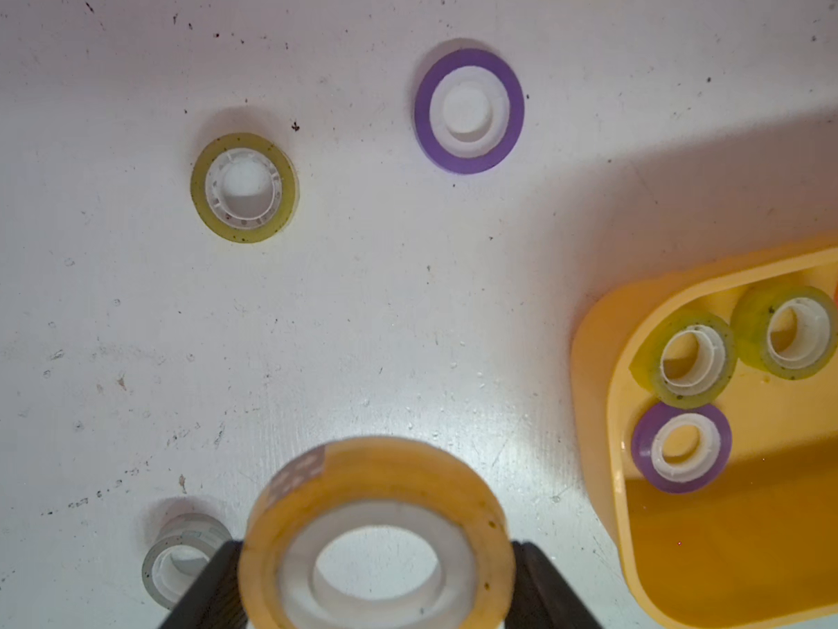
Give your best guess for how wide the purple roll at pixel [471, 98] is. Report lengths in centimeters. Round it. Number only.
5
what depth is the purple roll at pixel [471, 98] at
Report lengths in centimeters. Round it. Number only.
23
